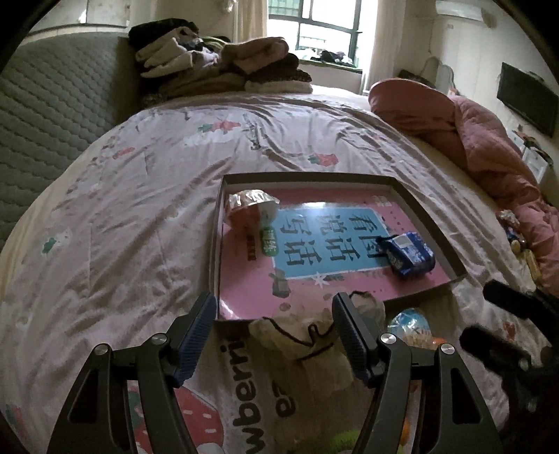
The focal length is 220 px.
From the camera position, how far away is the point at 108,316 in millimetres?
168

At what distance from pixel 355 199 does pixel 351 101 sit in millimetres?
993

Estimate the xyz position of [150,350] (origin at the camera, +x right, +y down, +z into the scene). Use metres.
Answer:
(-0.048, 0.042, 0.065)

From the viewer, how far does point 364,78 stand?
208.6cm

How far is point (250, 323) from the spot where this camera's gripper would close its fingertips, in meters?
0.040

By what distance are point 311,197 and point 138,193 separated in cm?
28.7

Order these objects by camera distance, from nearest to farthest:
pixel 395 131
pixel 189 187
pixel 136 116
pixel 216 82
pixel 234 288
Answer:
1. pixel 234 288
2. pixel 189 187
3. pixel 395 131
4. pixel 136 116
5. pixel 216 82

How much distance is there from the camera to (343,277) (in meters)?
0.223

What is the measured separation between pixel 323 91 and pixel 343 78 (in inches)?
66.23

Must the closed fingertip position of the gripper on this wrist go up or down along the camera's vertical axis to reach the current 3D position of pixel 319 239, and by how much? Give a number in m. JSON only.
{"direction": "up", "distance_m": 0.036}

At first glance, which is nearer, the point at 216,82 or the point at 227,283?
the point at 227,283

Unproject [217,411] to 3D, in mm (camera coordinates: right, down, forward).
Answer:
(-47, 137, 127)

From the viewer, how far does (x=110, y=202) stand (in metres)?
0.288

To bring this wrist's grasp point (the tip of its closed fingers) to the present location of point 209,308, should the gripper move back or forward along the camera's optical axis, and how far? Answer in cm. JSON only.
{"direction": "back", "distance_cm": 2.5}

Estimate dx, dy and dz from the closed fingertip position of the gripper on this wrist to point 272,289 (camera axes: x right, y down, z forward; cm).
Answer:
(-0.4, 1.5, 8.0)

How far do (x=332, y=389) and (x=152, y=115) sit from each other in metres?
0.903

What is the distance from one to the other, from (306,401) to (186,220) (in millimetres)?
254

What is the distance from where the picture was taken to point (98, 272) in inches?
7.87

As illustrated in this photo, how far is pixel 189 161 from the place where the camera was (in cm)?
37.8

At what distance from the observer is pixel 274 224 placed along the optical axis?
0.278 meters

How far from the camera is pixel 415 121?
624 mm

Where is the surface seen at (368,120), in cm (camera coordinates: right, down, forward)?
(32.3, -42.1, 62.6)

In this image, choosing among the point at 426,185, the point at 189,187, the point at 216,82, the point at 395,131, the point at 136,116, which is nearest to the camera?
the point at 189,187

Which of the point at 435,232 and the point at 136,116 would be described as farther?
the point at 136,116

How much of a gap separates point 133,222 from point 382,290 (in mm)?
332

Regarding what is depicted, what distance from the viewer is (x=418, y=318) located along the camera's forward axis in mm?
145
